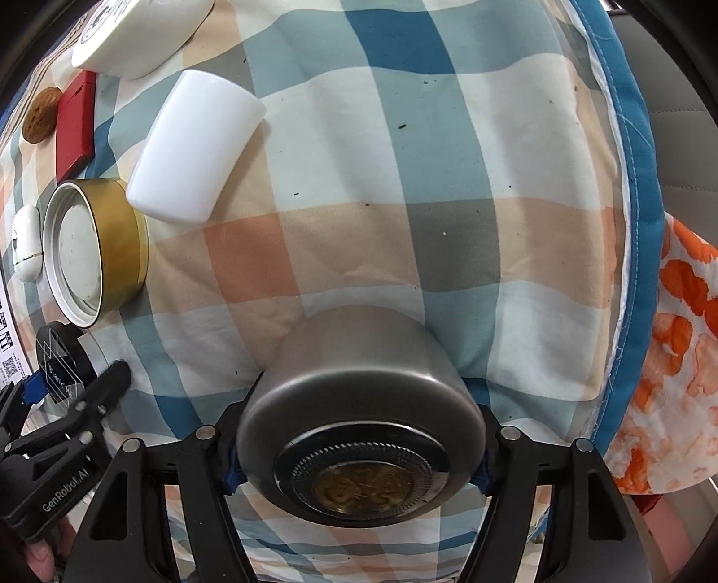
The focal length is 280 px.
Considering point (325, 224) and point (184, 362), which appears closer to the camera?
point (325, 224)

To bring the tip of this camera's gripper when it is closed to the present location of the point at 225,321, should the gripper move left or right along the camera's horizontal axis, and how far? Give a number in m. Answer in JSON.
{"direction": "left", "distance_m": 0.054}

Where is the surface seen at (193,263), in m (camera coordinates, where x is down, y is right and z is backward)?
(-0.017, -0.065, -0.096)

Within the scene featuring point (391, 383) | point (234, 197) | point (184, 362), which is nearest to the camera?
point (391, 383)

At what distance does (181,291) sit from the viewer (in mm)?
101

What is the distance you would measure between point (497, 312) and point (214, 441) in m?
0.107

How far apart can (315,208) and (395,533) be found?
180 mm

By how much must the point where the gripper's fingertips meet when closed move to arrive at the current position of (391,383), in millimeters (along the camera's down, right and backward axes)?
(-20, 7, 72)

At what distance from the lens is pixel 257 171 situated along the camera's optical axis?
0.085 meters

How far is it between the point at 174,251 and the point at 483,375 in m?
0.140

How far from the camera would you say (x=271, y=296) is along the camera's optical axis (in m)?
0.099

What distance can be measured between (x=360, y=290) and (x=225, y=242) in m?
0.054

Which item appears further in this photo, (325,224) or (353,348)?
(325,224)

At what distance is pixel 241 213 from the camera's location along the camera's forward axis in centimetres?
9.0

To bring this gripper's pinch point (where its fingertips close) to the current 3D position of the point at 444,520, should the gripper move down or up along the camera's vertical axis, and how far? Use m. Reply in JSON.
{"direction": "down", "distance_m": 0.091}

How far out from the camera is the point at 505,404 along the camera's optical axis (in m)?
0.104

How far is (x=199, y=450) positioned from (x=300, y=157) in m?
0.096

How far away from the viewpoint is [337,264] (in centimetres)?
9.4

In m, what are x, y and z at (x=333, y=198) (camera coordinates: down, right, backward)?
(-0.035, -0.007, -0.086)

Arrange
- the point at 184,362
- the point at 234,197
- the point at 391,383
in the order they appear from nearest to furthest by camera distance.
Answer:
the point at 391,383 < the point at 234,197 < the point at 184,362

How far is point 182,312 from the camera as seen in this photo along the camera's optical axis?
104 millimetres

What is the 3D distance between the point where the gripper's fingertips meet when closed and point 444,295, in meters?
0.060

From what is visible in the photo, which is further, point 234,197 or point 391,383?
point 234,197

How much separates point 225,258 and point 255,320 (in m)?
0.027

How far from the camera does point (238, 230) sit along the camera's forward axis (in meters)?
0.092

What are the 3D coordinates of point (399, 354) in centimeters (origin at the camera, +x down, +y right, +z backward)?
(1.2, 1.0, -6.3)

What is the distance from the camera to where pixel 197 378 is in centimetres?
11.5
